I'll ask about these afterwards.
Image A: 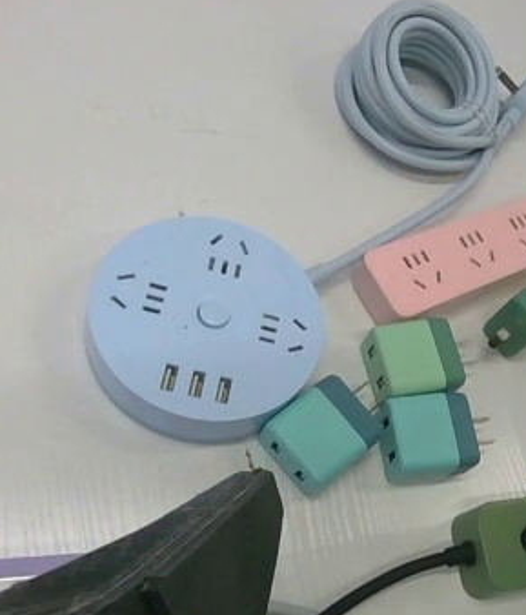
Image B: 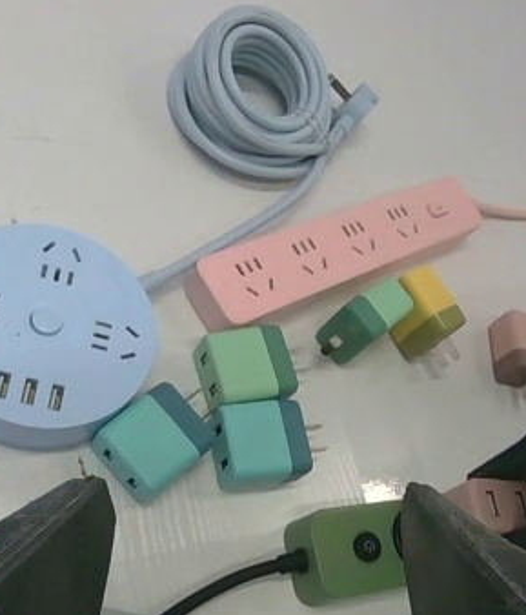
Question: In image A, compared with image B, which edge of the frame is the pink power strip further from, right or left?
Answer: left

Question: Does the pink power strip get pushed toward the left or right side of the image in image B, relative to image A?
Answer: left

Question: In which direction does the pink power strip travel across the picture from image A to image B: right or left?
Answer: left

